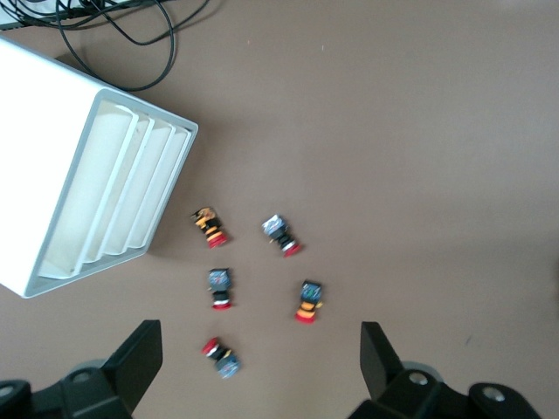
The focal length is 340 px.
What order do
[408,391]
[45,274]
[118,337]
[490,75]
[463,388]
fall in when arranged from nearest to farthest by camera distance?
[408,391]
[45,274]
[490,75]
[463,388]
[118,337]

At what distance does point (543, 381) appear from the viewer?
612 mm

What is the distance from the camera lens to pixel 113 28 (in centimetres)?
66.8

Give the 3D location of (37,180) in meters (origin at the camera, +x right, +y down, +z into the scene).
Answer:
(-0.291, -0.039, 0.399)

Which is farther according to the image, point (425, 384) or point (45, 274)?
point (45, 274)

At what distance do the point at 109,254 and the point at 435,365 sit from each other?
0.63m

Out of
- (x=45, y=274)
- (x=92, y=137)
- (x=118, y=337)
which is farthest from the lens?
(x=118, y=337)

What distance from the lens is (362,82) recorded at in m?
0.61

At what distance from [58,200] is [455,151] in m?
0.61

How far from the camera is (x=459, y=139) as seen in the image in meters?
0.59

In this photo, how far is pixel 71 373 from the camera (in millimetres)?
109

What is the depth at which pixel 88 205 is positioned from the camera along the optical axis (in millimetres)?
461

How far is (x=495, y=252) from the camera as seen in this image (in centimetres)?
60.4

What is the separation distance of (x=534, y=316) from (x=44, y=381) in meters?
1.03

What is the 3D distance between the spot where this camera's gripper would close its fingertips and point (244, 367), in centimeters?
59.3

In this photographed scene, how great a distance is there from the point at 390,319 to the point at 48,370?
2.513 feet

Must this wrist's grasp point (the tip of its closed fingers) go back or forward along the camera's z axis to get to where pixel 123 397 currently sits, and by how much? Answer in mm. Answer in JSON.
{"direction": "back", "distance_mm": 47}

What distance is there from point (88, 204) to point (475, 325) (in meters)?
0.68

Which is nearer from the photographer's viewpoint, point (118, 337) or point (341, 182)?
point (341, 182)

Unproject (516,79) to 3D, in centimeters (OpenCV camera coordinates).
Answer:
(40.0, -22.8, 57.2)

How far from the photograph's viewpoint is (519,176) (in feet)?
1.92

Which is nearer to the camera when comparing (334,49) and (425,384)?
(425,384)

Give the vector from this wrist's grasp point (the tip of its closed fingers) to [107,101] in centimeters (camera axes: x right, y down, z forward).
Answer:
(-20.1, -19.8, 24.4)

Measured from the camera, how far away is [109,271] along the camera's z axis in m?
0.72

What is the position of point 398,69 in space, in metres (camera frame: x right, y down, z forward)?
(0.207, -0.256, 0.598)

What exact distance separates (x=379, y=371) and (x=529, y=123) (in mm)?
637

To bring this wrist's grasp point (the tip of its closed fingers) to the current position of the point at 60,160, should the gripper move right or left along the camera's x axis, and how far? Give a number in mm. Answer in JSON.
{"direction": "left", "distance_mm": 248}
